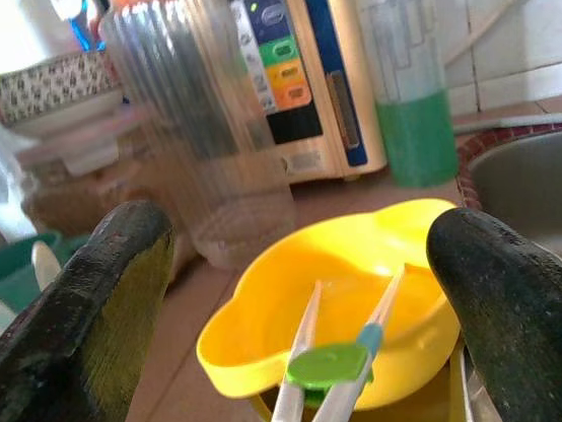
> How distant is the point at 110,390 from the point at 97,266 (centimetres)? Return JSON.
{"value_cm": 2.1}
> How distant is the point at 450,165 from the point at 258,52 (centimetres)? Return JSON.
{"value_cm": 19.9}
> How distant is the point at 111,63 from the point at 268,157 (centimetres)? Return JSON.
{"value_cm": 13.7}
